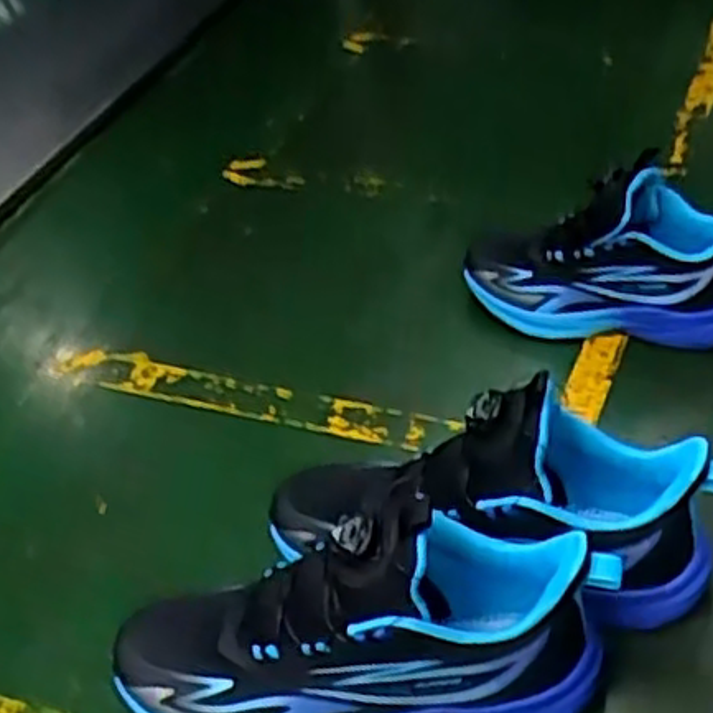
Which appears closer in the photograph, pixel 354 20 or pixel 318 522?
pixel 318 522

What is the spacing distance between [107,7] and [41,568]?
3.222 feet

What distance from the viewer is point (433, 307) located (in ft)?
2.828

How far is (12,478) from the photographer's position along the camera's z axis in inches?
30.80

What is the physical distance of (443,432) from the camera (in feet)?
2.492

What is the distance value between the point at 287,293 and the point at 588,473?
37.7cm

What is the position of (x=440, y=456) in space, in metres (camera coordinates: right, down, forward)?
(0.052, 0.063, 0.620)

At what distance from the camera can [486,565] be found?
0.557 meters

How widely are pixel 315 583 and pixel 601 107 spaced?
93.5 centimetres

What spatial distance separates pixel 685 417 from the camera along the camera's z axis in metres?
0.734

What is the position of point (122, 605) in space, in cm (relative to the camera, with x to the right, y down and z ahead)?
(-15.5, 16.7, 68.2)

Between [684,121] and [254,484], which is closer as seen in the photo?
[254,484]

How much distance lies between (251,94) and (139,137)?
14.5cm

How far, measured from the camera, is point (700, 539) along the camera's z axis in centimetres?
59.1

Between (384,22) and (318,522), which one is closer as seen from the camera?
(318,522)

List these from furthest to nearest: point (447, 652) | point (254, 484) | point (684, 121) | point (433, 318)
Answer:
point (684, 121) → point (433, 318) → point (254, 484) → point (447, 652)

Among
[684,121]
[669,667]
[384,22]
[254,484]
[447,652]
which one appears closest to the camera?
[447,652]

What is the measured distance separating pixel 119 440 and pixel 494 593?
1.131 ft

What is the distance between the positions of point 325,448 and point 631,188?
0.295 metres

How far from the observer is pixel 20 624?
68.2cm

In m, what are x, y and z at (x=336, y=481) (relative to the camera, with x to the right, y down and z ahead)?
(-0.012, 0.082, 0.654)

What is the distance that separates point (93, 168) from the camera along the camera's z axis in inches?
43.55

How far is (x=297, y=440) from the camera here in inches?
30.37
